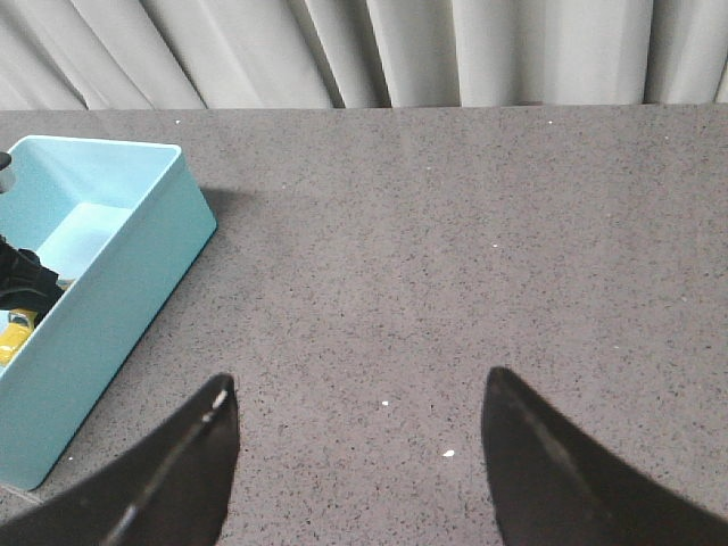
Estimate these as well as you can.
Query: Tell me the distance between the camera and the spot at [544, 453].
Result: 82 millimeters
Query: Tell me the distance between the camera and the spot at [131, 26].
Result: 692 millimeters
Query: Tell me the distance between the camera and the spot at [110, 529].
Result: 63 millimeters
Query: Tell me the distance between the camera and the spot at [321, 505].
Result: 390 millimeters
